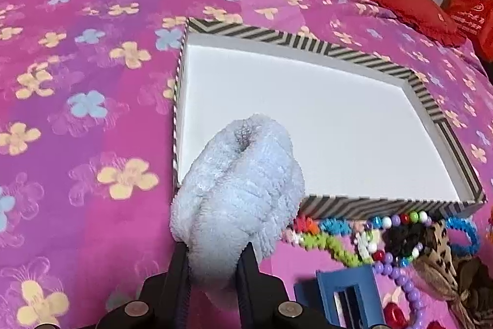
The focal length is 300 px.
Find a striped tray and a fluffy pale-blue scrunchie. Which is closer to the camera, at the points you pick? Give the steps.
Striped tray: at (362, 205), depth ≈ 20.4 cm
Fluffy pale-blue scrunchie: at (240, 187), depth ≈ 11.6 cm
Comparison: 11.6 < 20.4
Closer to the camera: fluffy pale-blue scrunchie
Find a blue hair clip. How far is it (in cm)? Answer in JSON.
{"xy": [350, 295], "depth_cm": 17.6}
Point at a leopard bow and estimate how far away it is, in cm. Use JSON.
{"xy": [460, 286], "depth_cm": 18.2}
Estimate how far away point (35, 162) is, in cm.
21.5
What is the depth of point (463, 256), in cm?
22.2
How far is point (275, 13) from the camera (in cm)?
41.8
